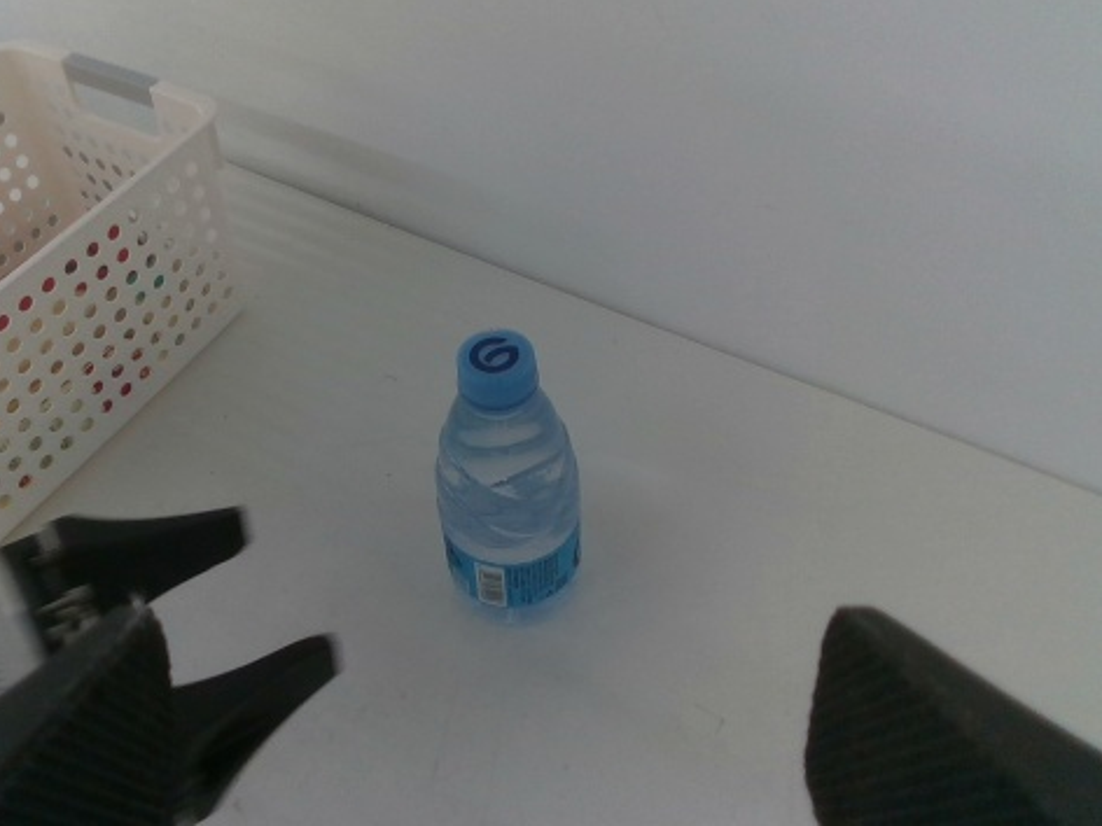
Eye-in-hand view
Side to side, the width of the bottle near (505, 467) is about 2.3 in.
